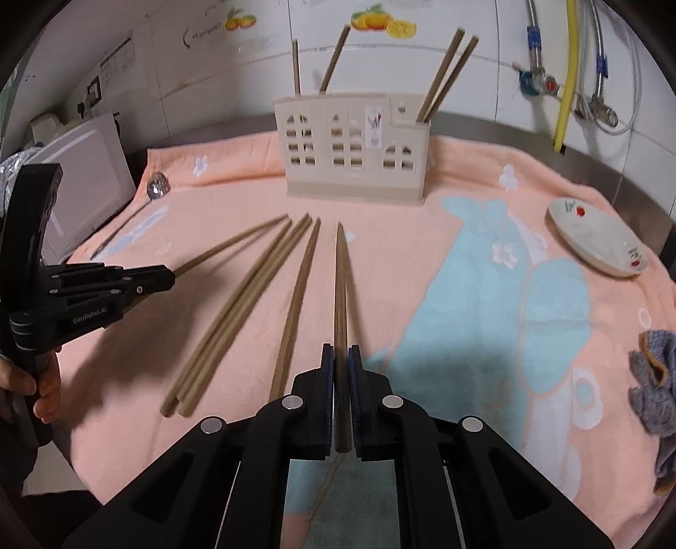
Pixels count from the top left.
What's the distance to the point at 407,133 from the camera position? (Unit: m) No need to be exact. 0.25 m
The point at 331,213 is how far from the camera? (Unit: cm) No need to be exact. 31 cm
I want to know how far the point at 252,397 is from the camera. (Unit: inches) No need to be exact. 6 in
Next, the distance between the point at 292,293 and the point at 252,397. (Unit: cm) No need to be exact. 9 cm
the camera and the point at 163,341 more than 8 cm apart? yes
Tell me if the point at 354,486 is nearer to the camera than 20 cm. yes
